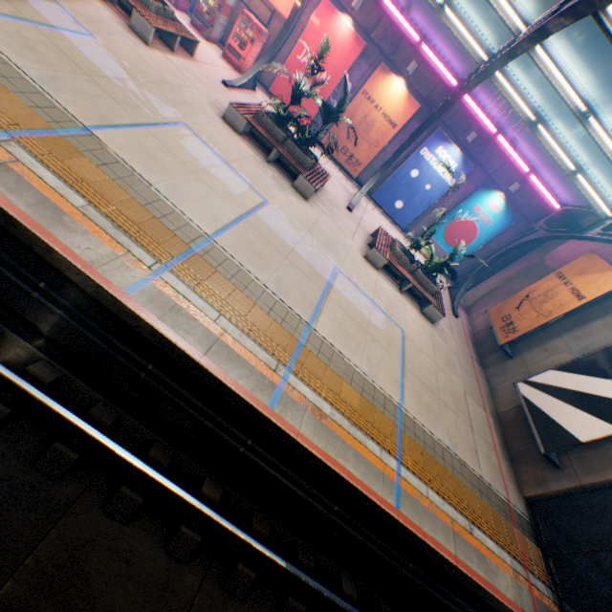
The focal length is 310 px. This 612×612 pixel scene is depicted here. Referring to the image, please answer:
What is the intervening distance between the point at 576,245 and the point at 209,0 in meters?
20.0

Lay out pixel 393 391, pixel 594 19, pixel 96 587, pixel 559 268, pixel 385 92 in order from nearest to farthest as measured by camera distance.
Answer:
pixel 96 587 < pixel 594 19 < pixel 393 391 < pixel 559 268 < pixel 385 92

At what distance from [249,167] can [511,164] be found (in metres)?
12.8

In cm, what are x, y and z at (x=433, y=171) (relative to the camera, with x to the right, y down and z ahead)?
(646, -680, 1548)

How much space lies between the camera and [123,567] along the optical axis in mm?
3791

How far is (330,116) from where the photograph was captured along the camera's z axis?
10.1 meters

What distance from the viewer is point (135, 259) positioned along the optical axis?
4973 millimetres

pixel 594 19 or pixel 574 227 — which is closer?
pixel 594 19

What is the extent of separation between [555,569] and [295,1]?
2040 cm

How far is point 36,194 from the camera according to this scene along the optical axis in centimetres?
451

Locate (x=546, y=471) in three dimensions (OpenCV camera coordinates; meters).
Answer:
(6.86, 4.74, 8.73)

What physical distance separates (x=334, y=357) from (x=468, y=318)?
12435 mm

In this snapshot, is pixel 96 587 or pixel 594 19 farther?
pixel 594 19

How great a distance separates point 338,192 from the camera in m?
14.3

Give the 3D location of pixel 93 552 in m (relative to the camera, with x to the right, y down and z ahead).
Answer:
(-2.57, 2.98, 3.70)

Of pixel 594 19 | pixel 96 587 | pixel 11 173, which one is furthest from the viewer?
pixel 594 19

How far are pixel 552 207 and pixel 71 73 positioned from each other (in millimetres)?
18168

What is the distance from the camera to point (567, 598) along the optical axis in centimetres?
686

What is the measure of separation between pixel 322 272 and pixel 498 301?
11412 mm

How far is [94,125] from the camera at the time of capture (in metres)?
6.10

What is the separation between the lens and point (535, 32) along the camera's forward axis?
6.30m

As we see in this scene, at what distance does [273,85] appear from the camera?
15.4 m

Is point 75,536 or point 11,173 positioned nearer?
point 75,536
